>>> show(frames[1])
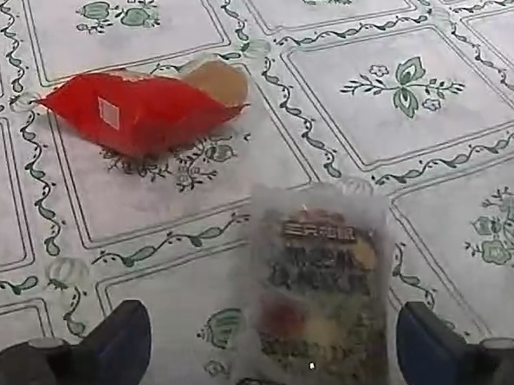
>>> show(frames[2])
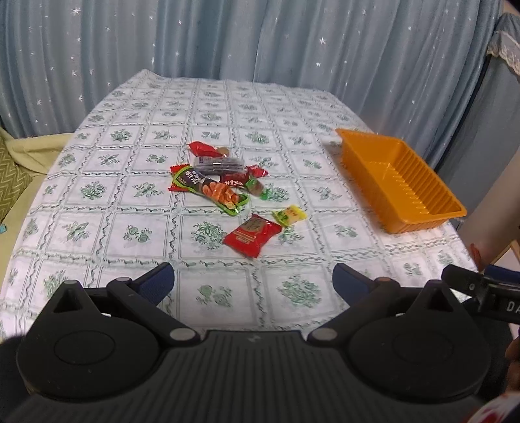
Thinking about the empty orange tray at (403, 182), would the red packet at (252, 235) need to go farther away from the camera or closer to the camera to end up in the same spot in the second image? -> Farther.
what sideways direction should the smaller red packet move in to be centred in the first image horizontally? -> Right.
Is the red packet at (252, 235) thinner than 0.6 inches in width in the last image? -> Nope.
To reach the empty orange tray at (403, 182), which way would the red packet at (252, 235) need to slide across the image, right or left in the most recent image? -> Right.
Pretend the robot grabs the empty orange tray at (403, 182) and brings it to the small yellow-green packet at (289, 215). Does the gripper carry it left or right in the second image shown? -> Left.
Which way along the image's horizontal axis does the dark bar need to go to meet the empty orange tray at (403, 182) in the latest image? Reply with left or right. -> Right.
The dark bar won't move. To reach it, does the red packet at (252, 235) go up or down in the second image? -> Up.
